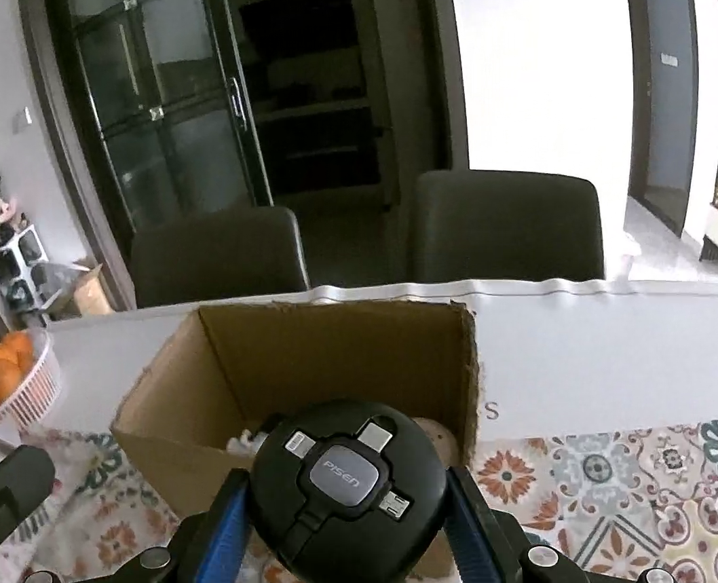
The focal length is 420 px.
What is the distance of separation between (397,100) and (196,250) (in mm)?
1053

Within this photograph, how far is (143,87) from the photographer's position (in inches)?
52.84

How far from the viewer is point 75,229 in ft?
5.082

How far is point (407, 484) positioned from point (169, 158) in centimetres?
171.3

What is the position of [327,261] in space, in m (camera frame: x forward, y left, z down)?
(2.285, 0.170, -0.165)

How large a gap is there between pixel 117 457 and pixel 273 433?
416 mm

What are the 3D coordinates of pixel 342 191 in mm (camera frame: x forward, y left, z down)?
(3175, 123, -775)

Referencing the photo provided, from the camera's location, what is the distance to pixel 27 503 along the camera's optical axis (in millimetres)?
84

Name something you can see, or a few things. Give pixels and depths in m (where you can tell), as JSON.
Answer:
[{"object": "box floor", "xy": [218, 444]}, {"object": "tiled cloth", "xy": [680, 499], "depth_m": 0.263}]

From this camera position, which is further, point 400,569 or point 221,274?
point 221,274

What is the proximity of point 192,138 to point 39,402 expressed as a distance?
125.5 cm

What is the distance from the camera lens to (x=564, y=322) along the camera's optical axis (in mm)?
505

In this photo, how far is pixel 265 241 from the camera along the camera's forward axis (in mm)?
686

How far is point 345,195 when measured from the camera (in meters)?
3.199

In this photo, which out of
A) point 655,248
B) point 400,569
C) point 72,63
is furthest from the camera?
point 655,248

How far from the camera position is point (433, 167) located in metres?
1.541

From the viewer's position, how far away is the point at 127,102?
137.1 cm
